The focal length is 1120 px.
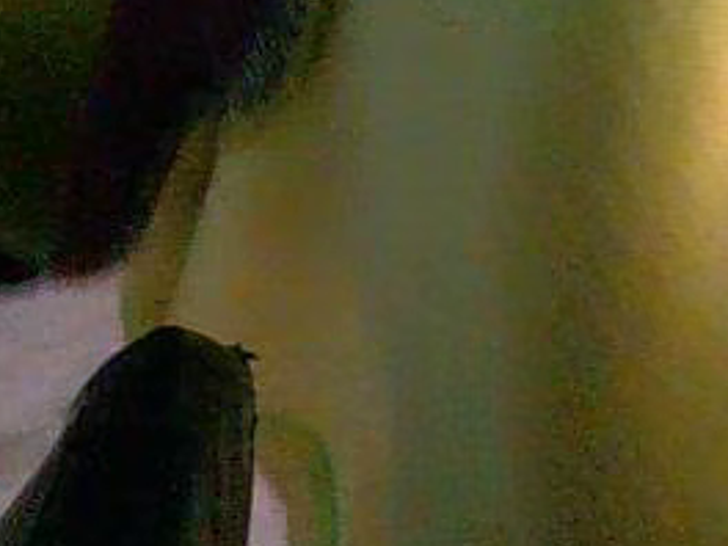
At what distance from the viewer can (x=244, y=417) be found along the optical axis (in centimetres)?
8.8

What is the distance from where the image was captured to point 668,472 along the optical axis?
0.060m

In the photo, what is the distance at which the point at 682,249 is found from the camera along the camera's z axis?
0.060 m

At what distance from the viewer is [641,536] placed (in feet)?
0.199

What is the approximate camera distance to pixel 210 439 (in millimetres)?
78

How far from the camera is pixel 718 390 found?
60 millimetres

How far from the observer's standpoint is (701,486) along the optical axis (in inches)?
2.37
